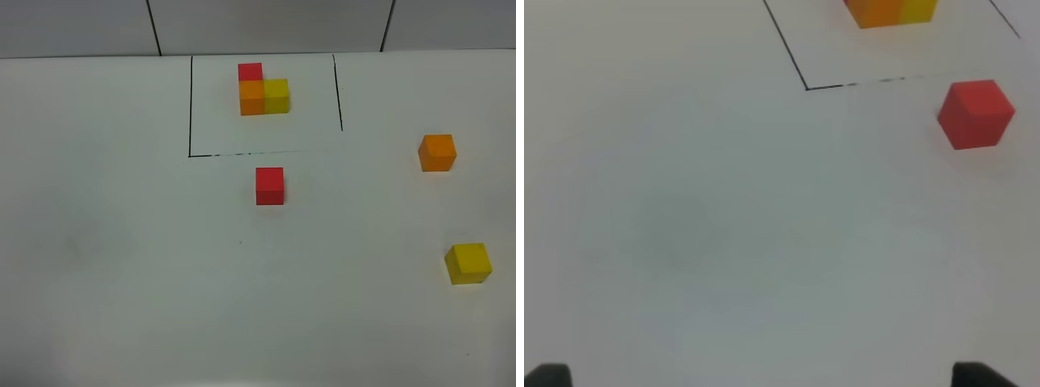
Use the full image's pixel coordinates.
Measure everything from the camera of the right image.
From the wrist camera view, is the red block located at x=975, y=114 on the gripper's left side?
nope

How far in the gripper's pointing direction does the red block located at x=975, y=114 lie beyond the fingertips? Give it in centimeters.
37.5cm

